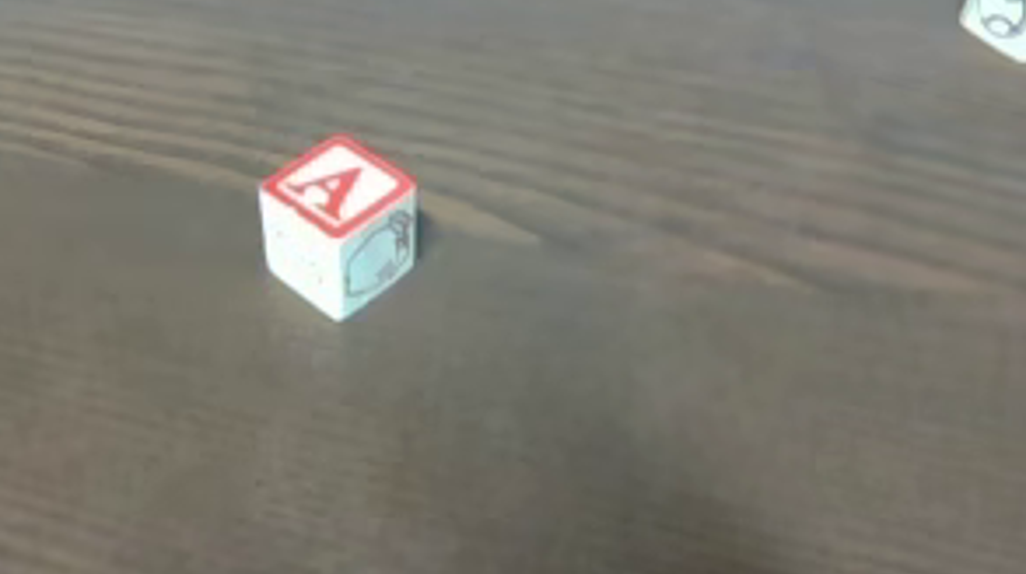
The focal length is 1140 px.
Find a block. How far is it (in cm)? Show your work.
Location: (341, 194)
Endpoints: (283, 278), (394, 167)
Size in pixels = √((394 - 283)² + (278 - 167)²) = 157 px
Actual size ≈ 4.2 cm
Depth = focal length · actual size / size in pixels = 1140 · 4.2 / 157 = 30.5 cm
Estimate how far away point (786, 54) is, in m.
0.38
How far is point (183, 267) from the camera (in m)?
0.31
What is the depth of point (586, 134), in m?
0.35
